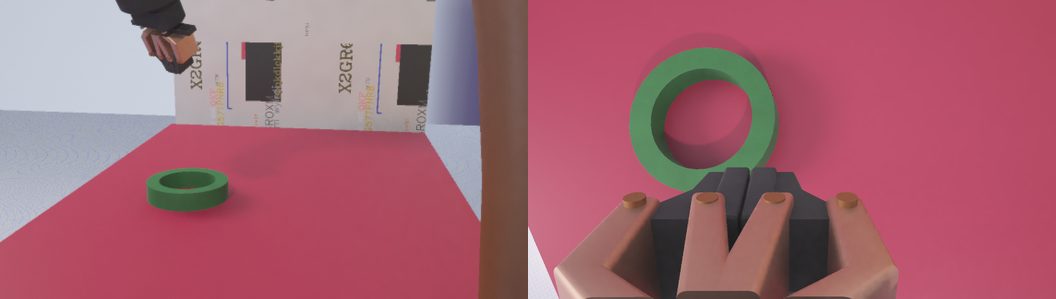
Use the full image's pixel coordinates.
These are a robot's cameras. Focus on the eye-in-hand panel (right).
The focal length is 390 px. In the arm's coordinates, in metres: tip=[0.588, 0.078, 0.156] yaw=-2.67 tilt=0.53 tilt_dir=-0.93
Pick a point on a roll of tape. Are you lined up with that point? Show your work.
Roll of tape: at (678, 80)
Going straight down, the gripper lands at: (800, 216)
Error right in the picture ≈ -0.092 m
Error up in the picture ≈ 0.102 m
Picture right, in the arm's axes = (cos(yaw), sin(yaw)) = (cos(-2.67), sin(-2.67)) = (-0.891, -0.454)
Picture up, in the arm's axes = (-sin(yaw), cos(yaw)) = (0.454, -0.891)
Move = error right × picture right + error up × picture up = -0.092 × (-0.891, -0.454) + 0.102 × (0.454, -0.891) = (0.128, -0.049) m
Target = tip + move = (0.588, 0.078) + (0.128, -0.049) = (0.716, 0.029) m
Distance to move = √(0.128² + (-0.049)²) = 0.137 m
Lined up (within 0.02 m)? 0.137 ≥ 0.02, so no
